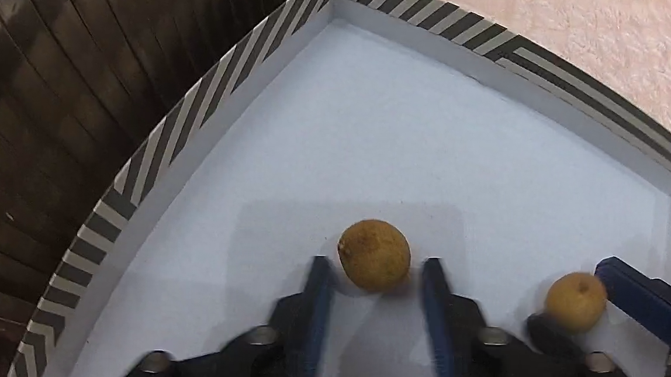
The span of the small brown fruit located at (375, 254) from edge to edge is 0.023 meters.
